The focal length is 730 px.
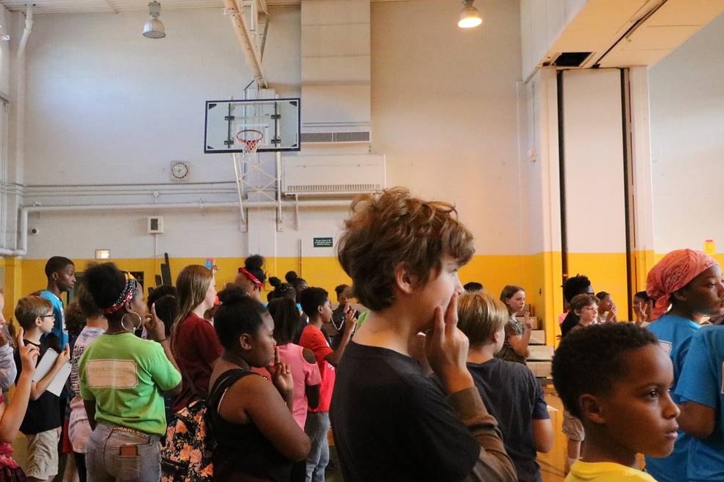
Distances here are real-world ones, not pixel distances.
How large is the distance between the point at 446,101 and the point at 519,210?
223cm

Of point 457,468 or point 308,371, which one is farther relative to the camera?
point 308,371

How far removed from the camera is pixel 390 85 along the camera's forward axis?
42.1 ft

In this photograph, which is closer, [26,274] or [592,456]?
[592,456]

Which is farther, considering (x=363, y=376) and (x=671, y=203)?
(x=671, y=203)

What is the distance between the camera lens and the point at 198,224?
12.8 metres

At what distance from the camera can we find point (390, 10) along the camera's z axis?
42.4 feet

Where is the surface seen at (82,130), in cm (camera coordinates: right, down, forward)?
(-512, -203, 1279)

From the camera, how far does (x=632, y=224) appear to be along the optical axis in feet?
38.0

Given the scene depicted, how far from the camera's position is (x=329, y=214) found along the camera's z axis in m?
12.6

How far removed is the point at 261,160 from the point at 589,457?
38.0ft

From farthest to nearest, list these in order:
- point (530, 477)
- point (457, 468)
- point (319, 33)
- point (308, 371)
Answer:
point (319, 33) → point (308, 371) → point (530, 477) → point (457, 468)

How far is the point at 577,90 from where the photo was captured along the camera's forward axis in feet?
38.5

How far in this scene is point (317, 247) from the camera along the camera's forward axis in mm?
12579

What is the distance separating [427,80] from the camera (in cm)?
1288

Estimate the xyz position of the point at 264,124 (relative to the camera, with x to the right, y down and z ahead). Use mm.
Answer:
(-1578, -1854, 11525)

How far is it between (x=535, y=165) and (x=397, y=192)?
11.0 m

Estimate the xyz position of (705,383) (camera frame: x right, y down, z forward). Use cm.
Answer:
(92, 39, 213)

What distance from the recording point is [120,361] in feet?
9.51

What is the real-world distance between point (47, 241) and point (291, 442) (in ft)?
39.1

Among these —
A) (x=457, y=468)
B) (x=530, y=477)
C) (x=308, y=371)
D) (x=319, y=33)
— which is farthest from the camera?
(x=319, y=33)

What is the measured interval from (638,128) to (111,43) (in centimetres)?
897

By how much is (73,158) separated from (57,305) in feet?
31.4
